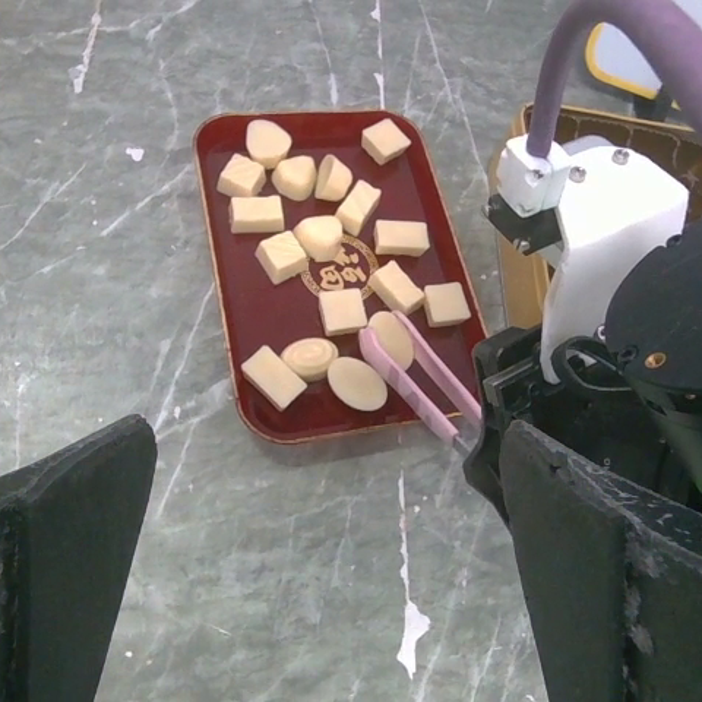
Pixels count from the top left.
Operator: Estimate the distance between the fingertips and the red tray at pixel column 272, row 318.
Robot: 264 mm
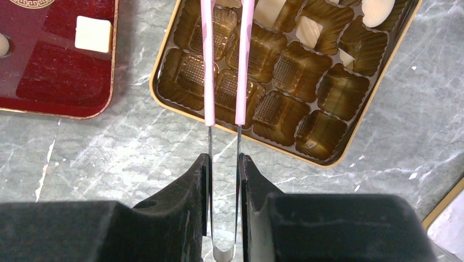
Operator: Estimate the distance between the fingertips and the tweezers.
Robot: 28 mm
